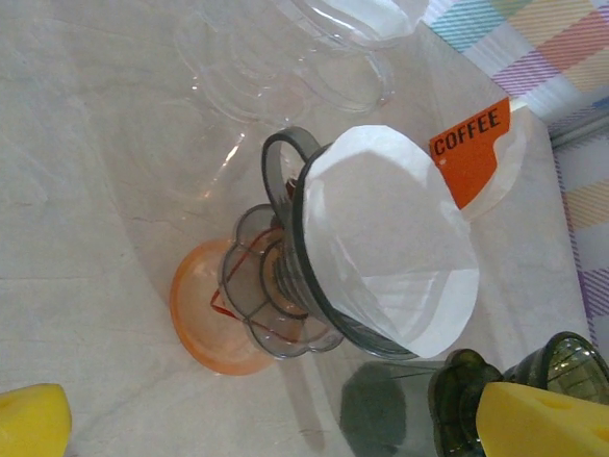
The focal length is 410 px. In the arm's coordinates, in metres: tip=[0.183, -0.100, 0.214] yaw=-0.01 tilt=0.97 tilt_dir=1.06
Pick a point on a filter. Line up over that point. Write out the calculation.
Filter: pixel (385, 239)
Going straight down, the gripper lands at: (84, 405)
Offset right in the picture: about 0.110 m
Offset up in the picture: about 0.082 m
Picture right, in the arm's axes = (cos(yaw), sin(yaw)) = (cos(-0.01), sin(-0.01)) = (1.000, -0.010)
Picture up, in the arm's axes = (-sin(yaw), cos(yaw)) = (0.010, 1.000)
Move = offset right * picture right + offset up * picture up = 0.110 * (1.000, -0.010) + 0.082 * (0.010, 1.000) = (0.111, 0.081) m
Goal = tip + move = (0.183, -0.100) + (0.111, 0.081) = (0.294, -0.019) m
Distance to move = sqrt(0.111^2 + 0.081^2) = 0.137 m
Lined up before moving (within 0.02 m)? 0.137 >= 0.02, so no
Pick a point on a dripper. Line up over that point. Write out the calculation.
Dripper: pixel (286, 312)
Going straight down, the gripper lands at: (84, 405)
Offset right in the picture: about 0.084 m
Offset up in the picture: about 0.050 m
Picture right, in the arm's axes = (cos(yaw), sin(yaw)) = (cos(-0.01), sin(-0.01)) = (1.000, -0.010)
Picture up, in the arm's axes = (-sin(yaw), cos(yaw)) = (0.010, 1.000)
Move = offset right * picture right + offset up * picture up = 0.084 * (1.000, -0.010) + 0.050 * (0.010, 1.000) = (0.085, 0.049) m
Goal = tip + move = (0.183, -0.100) + (0.085, 0.049) = (0.268, -0.051) m
Distance to move = sqrt(0.085^2 + 0.049^2) = 0.098 m
Lined up before moving (within 0.02 m)? 0.098 >= 0.02, so no
